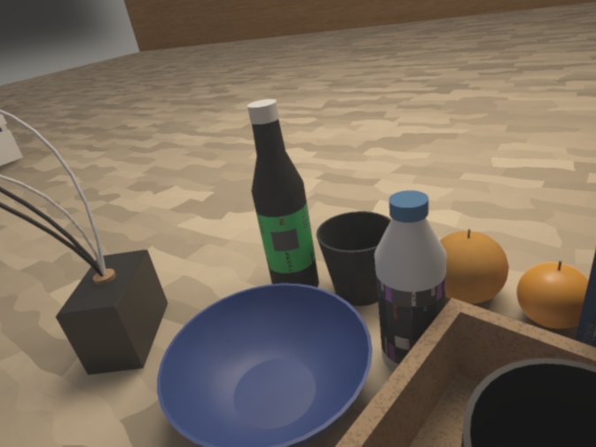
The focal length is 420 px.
Between the bottle near column 408, row 276 and the spot at column 268, row 139, the one more in the foreground is the bottle near column 408, row 276.
The distance separating the spot at column 419, row 366 and the cup near column 354, row 264 is roughly 15 cm.
The camera is separated from the cup near column 354, row 264 by 44 cm.
